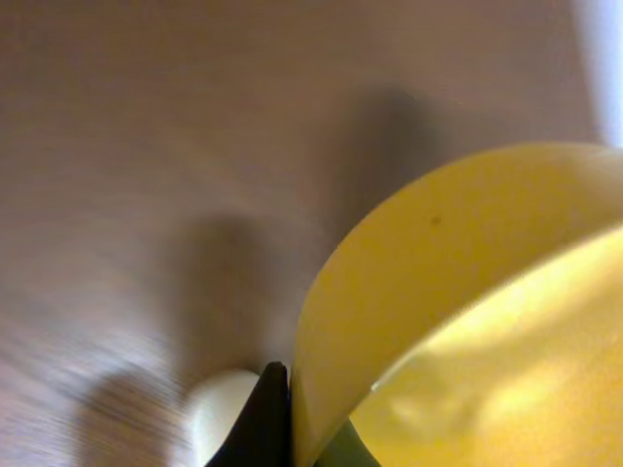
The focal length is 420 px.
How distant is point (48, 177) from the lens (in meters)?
0.179

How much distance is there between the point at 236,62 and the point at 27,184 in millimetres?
108

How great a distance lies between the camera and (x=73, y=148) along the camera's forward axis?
0.180m

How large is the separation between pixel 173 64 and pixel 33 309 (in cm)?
13.5

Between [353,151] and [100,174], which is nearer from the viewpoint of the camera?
[100,174]

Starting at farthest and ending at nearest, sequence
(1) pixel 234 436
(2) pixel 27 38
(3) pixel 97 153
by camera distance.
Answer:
(3) pixel 97 153 > (2) pixel 27 38 > (1) pixel 234 436

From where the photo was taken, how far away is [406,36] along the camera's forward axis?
0.237 meters

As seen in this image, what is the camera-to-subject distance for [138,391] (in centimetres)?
24.4

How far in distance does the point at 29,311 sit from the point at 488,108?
298 mm

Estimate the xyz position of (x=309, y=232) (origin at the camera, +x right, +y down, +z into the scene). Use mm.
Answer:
(-1, 0, 259)

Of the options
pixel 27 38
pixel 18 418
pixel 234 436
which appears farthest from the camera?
pixel 18 418

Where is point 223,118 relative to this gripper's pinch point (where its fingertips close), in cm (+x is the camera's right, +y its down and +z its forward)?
(-3.9, -9.0, 11.1)

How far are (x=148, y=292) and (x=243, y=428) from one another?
0.579ft

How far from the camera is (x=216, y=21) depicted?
187 millimetres

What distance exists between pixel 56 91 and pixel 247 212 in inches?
4.14

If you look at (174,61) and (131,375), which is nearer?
(174,61)

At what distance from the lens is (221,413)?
0.237 m

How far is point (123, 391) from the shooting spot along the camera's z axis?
24.0 centimetres

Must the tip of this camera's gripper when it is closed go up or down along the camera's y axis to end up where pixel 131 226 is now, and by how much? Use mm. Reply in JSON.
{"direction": "up", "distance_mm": 37}

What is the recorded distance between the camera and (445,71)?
0.260 meters

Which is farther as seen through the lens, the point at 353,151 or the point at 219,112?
the point at 353,151

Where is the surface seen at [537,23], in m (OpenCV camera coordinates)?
(0.150, -0.139, 0.282)

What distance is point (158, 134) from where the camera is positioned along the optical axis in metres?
0.195

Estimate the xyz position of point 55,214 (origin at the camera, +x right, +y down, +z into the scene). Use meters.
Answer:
(-0.116, -0.009, 0.186)

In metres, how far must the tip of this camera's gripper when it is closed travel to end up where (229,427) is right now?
0.155

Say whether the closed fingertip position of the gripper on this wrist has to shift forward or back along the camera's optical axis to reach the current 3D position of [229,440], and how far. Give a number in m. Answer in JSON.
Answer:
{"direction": "back", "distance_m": 0.034}

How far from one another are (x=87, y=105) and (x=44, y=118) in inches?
0.70
